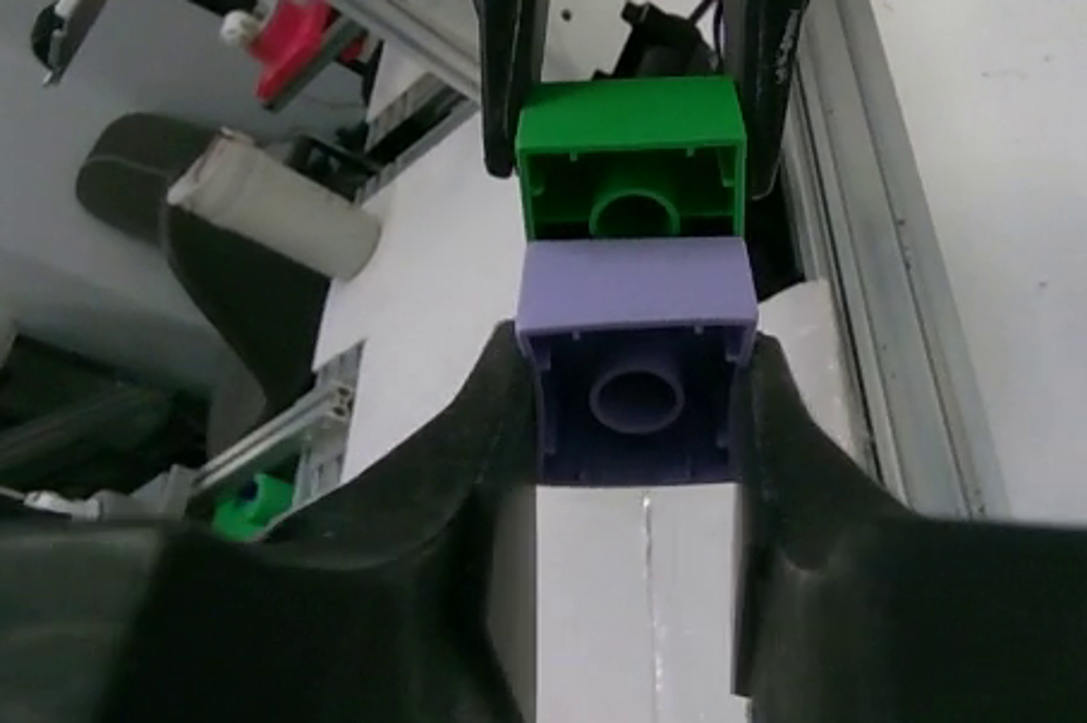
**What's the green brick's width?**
32 mm

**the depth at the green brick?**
137 mm

